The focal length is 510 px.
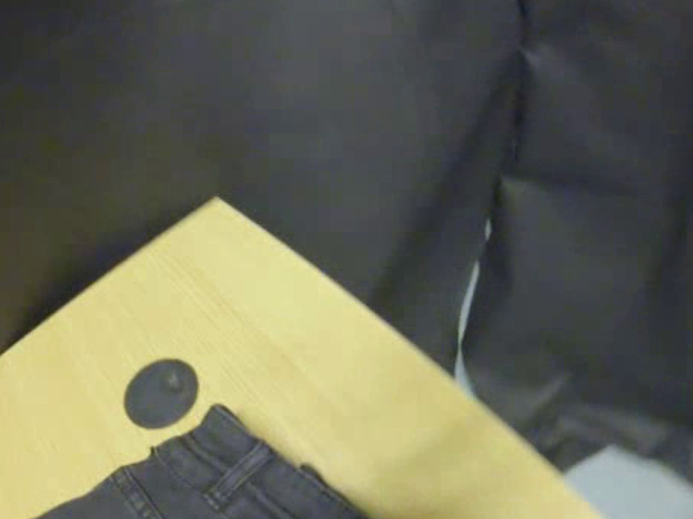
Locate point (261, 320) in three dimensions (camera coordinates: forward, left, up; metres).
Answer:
(0.331, 0.057, -0.047)

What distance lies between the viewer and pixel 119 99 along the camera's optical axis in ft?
1.065

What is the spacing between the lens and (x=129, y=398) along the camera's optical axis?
29.3cm

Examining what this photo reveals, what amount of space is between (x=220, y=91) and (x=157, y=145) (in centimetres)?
7.3

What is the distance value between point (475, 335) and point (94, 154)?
771 mm

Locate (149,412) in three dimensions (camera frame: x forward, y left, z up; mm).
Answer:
(283, 124, -110)

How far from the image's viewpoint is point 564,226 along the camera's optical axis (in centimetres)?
69.2

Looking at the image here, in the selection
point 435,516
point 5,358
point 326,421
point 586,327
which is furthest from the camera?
point 586,327

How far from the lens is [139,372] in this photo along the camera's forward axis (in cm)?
30.8

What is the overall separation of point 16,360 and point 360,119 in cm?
39.4

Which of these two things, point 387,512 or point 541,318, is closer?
point 387,512

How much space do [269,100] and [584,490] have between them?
0.937m

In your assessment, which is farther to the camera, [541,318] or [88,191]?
[541,318]

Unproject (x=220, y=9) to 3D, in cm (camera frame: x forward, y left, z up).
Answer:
(33.8, 7.8, 22.9)

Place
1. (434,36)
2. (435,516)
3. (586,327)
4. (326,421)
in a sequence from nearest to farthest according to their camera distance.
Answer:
(435,516) → (326,421) → (434,36) → (586,327)

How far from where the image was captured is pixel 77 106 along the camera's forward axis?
305 mm

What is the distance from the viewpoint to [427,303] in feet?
2.624

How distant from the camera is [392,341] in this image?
306mm

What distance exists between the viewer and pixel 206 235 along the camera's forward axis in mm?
407

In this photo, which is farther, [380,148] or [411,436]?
[380,148]

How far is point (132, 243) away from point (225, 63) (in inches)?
7.63

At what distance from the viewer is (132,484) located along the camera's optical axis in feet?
0.778

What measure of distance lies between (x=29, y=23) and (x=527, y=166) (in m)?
0.599
